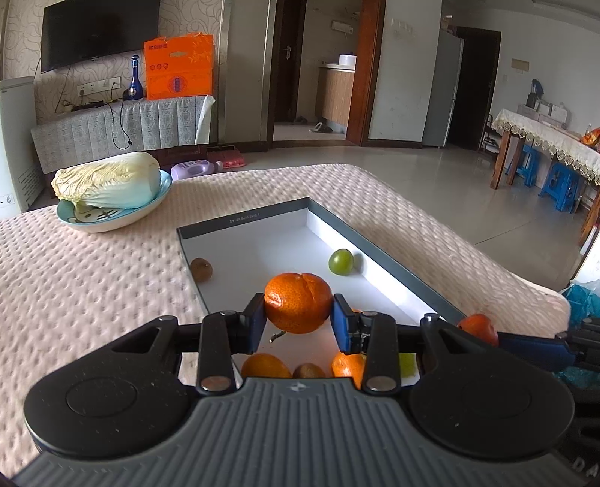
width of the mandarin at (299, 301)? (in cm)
3.4 centimeters
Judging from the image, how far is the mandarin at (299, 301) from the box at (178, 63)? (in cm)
166.3 centimeters
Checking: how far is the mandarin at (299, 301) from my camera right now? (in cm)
13.4 centimeters
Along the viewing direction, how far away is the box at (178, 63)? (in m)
1.265 meters
